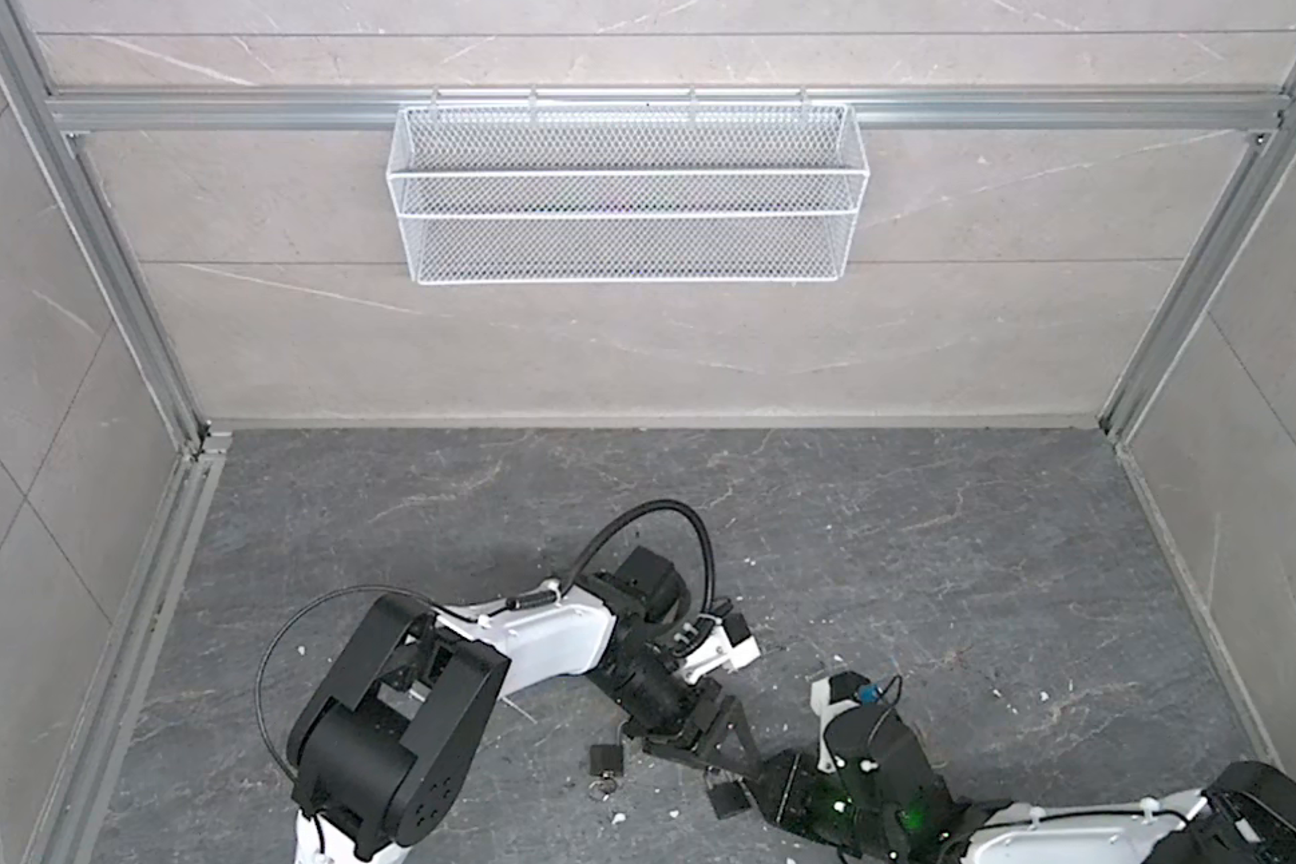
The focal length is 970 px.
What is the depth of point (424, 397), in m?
1.235
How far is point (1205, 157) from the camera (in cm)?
99.5
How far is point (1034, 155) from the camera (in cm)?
99.6
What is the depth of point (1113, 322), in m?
1.162
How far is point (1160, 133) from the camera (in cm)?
98.0
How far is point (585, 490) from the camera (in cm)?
117.0
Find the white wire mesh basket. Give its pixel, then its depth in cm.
(475, 205), 90.3 cm
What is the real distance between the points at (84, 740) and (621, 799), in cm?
56.6
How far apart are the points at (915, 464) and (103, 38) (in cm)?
97.3
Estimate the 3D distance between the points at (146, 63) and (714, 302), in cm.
62.5
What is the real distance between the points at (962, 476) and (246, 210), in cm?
87.2
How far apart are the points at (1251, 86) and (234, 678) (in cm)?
116.5
